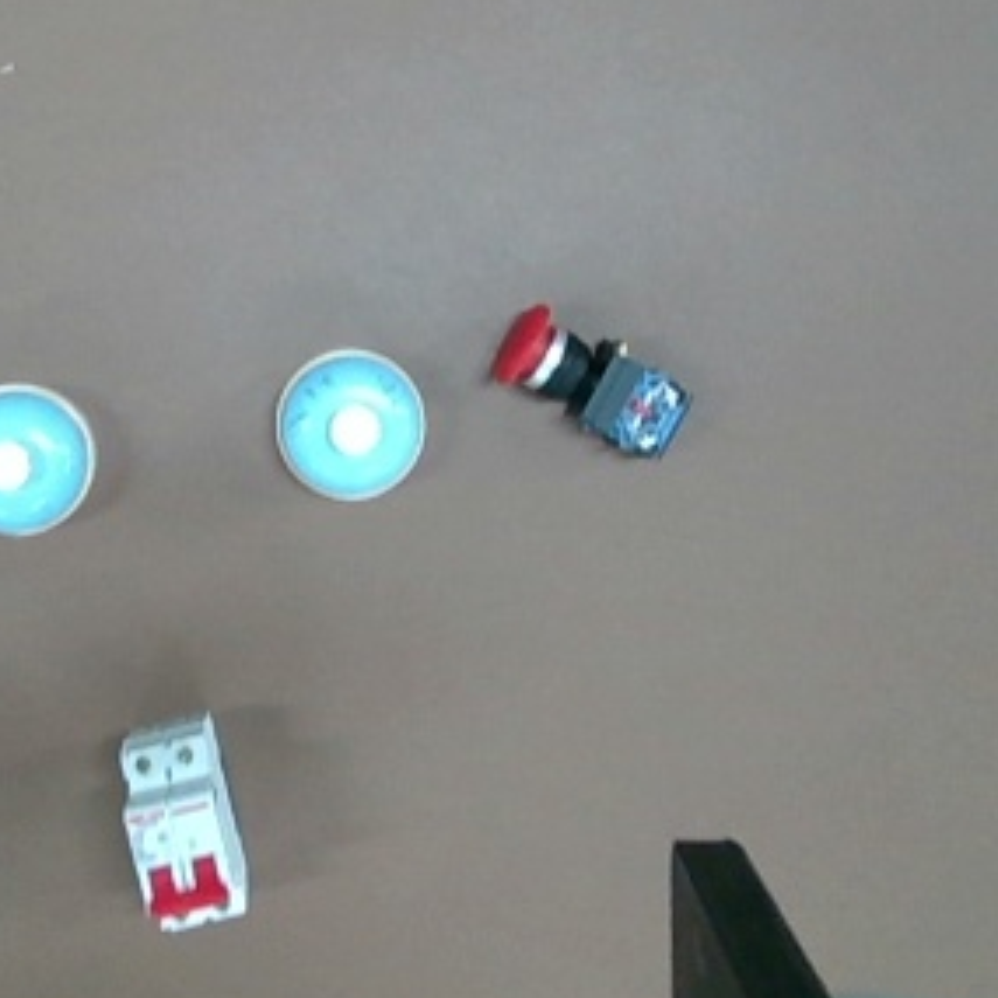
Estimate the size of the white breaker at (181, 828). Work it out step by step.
Real size ~ 7.9 cm
Edge pixels: (157, 725), (203, 922)
Apparent size = sqrt((203 - 157)**2 + (922 - 725)**2) = 202 px
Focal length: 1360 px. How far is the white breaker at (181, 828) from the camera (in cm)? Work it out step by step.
Depth = focal length * real size / apparent size = 1360 * 7.9 / 202 = 53.2 cm
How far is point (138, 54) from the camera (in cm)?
58.1
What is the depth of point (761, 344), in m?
0.600
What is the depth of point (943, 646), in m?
0.610
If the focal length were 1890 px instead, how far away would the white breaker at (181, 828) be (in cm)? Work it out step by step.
Depth = focal length * real size / apparent size = 1890 * 7.9 / 202 = 73.9 cm
